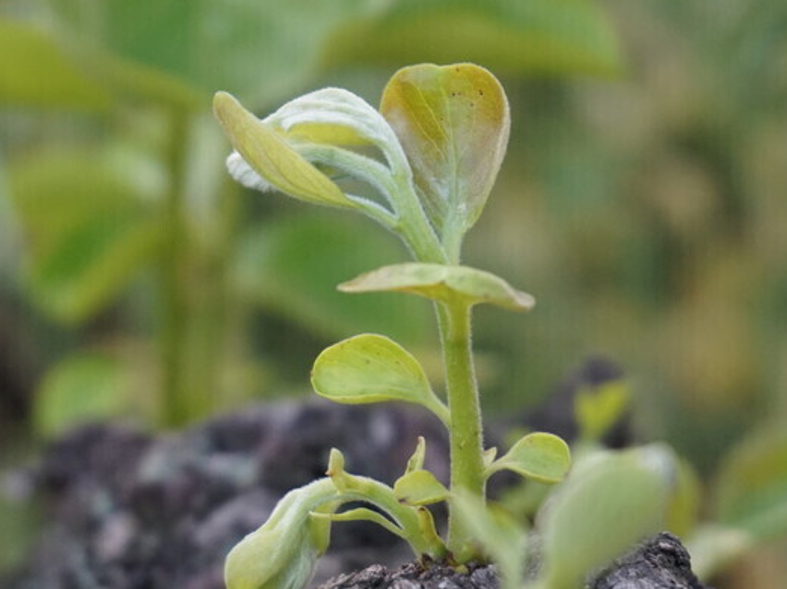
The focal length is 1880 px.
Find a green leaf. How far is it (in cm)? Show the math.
Pixel: (213, 14)
Opposite edges: (59, 23), (383, 2)
Size in pixels = √((383 - 59)² + (23 - 2)²) = 325 px
True size ≈ 5.6 cm
Distance from the camera = focal length · true size / size in pixels = 1880 · 5.6 / 325 = 32.4 cm
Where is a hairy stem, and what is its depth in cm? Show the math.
Pixel: (177, 279)
Opposite edges: (174, 424), (177, 109)
Size in pixels = √((177 - 174)² + (424 - 109)²) = 315 px
True size ≈ 6.2 cm
Distance from the camera = focal length · true size / size in pixels = 1880 · 6.2 / 315 = 37.0 cm
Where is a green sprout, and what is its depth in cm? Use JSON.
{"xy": [433, 220], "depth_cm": 21.6}
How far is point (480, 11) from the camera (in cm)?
34.3
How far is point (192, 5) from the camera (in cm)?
32.7
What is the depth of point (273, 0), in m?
0.327
